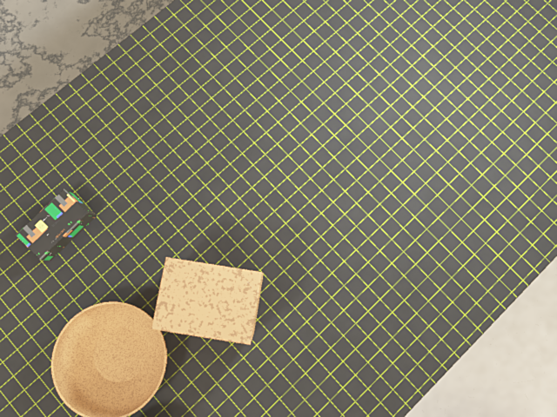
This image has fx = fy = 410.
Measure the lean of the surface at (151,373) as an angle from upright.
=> About 51 deg.
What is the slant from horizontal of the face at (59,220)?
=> About 0 deg.
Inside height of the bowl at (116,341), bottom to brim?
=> About 34 mm.
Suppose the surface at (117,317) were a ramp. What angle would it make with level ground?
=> About 37 deg.
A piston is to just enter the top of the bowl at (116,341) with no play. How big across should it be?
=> About 123 mm.
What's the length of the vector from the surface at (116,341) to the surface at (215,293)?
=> About 170 mm.
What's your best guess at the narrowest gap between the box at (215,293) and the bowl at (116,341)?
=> About 10 mm.
